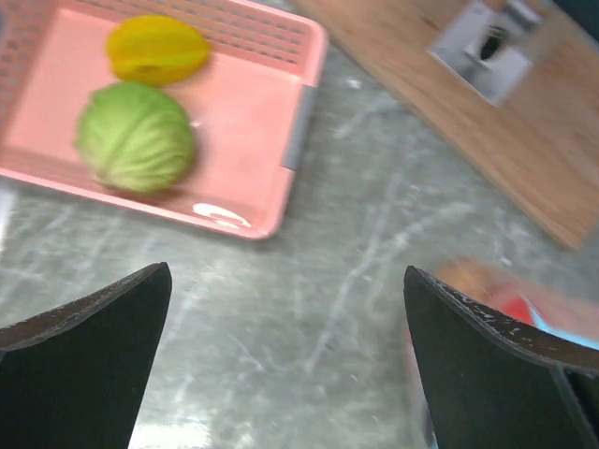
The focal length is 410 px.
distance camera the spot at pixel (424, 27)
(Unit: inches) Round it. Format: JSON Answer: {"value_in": 18}
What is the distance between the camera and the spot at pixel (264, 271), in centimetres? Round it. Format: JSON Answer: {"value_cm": 41}
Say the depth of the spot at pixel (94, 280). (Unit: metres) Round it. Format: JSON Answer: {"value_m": 0.39}
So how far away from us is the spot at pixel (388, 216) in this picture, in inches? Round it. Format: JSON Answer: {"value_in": 17}
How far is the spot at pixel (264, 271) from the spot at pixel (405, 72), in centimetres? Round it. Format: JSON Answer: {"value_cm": 27}
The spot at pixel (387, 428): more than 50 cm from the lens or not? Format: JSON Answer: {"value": false}
